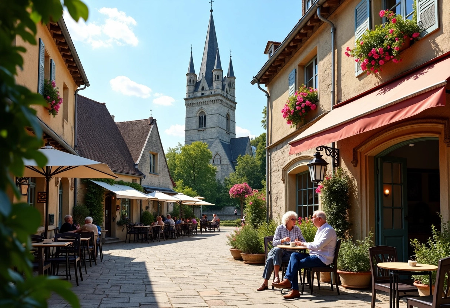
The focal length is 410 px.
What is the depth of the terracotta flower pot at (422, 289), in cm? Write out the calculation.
Edges: (413, 284), (434, 290)
True span ≈ 28.1 cm
Span in pixels = sqrt((434 - 413)^2 + (290 - 284)^2) = 22 px
Distance from the camera = focal length * true span / span in pixels = 410 * 28.1 / 22 = 523.7 cm
